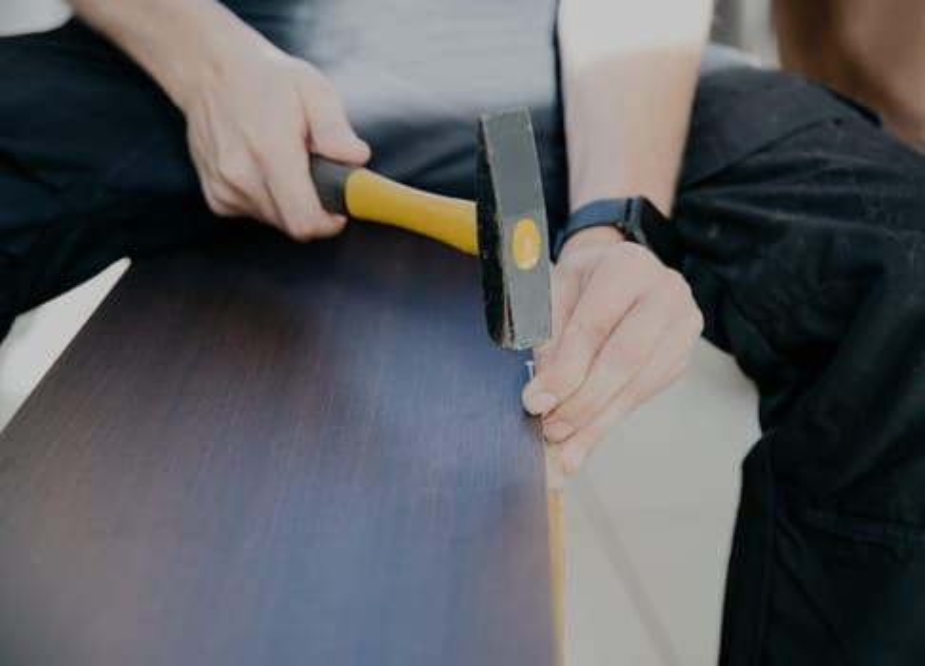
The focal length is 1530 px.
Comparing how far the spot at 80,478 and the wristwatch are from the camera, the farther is the wristwatch.
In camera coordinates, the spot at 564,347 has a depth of 74.9 cm.
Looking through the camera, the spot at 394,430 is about 74.4 cm away.
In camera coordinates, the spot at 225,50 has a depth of 85.3 cm.
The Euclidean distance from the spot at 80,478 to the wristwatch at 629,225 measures 32.0 cm.
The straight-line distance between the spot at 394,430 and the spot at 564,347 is 9.3 cm.
